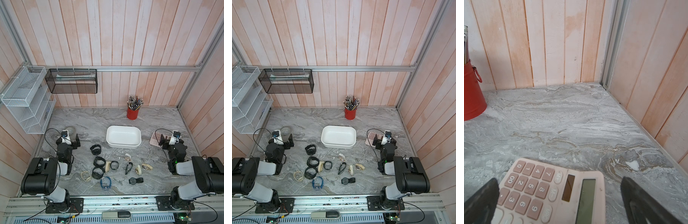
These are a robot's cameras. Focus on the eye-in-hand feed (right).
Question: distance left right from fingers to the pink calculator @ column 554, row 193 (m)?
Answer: left by 0.010 m

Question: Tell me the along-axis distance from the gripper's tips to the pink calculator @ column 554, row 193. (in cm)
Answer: 4.4 cm

